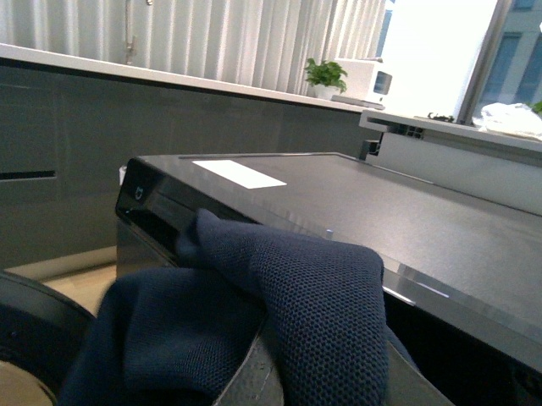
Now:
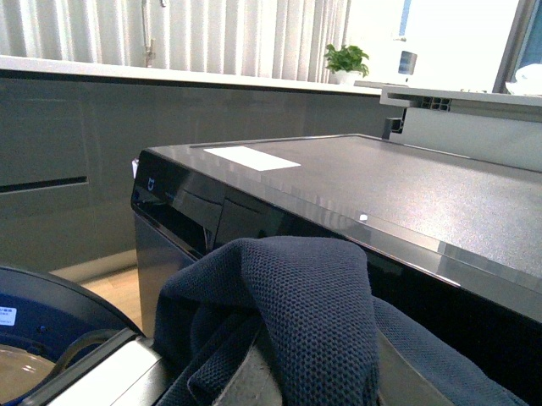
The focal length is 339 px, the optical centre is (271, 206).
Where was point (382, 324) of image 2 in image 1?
on the gripper
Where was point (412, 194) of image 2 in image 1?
[390, 221]
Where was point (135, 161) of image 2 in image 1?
[123, 167]
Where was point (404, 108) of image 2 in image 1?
[381, 132]
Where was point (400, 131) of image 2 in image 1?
[376, 154]
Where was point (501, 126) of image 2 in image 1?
[468, 158]
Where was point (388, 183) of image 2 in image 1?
[368, 208]
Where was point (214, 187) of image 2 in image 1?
[206, 203]
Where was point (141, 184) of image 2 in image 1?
[128, 192]
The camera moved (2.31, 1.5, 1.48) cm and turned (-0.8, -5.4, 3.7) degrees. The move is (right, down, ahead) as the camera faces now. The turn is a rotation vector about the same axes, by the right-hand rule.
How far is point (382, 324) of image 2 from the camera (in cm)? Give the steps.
Same point in image 1: it moves with the camera, so can't triangulate
Depth ≈ 9.3 cm
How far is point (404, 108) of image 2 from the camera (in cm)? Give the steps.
Same point in image 1: (381, 132)
Lens distortion: small
Without the rotation = (381, 132) rotated by (0.8, 5.4, -3.7) degrees = (413, 116)
Disparity in x = 413 − 404 = 9 px, too small to triangulate
Depth ≈ 77.5 cm
